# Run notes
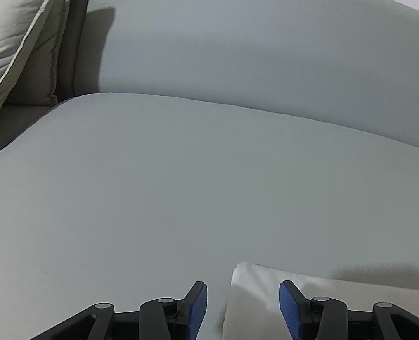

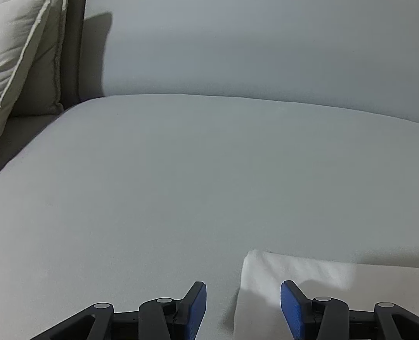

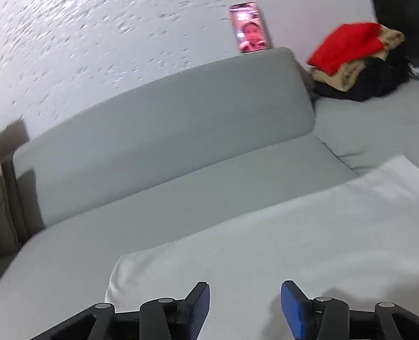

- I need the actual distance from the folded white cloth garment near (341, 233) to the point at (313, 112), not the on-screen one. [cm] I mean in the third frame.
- Measured in 3D, the distance from the folded white cloth garment near (341, 233) to the point at (313, 112) is 42.7 cm.
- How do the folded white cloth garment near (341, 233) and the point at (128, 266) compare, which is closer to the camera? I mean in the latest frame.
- Between the folded white cloth garment near (341, 233) and the point at (128, 266), the one closer to the camera is the folded white cloth garment near (341, 233).
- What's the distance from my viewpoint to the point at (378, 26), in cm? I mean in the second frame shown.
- The z-distance from the camera to the point at (378, 26) is 35.2 cm.
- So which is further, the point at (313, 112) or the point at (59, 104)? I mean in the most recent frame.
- Looking at the point at (313, 112) and the point at (59, 104), the one further back is the point at (59, 104).
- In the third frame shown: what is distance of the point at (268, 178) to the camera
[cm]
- The distance from the camera to the point at (268, 178) is 49.2 cm.
